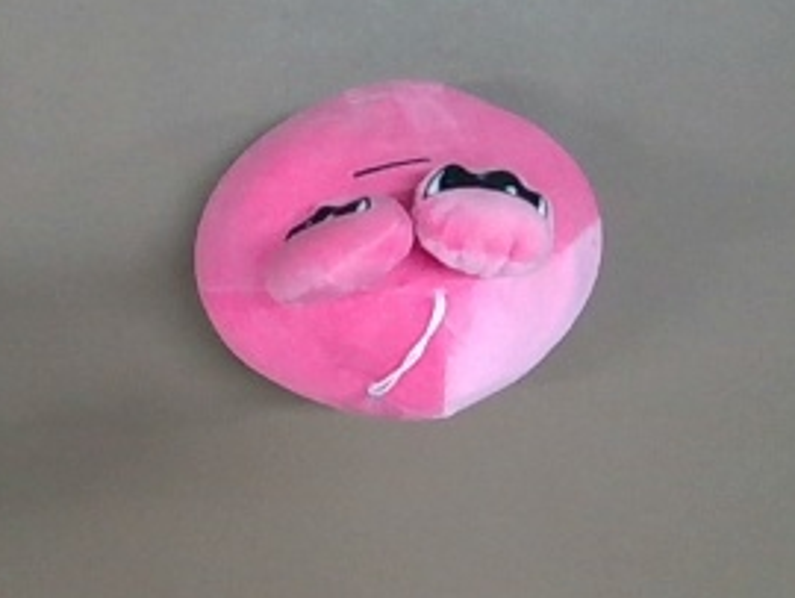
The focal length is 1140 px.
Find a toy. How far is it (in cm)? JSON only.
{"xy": [398, 248], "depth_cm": 43.7}
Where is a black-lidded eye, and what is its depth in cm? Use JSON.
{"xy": [451, 178], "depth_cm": 45.1}
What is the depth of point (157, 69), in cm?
60.1
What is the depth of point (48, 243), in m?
0.615
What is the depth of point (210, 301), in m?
0.534
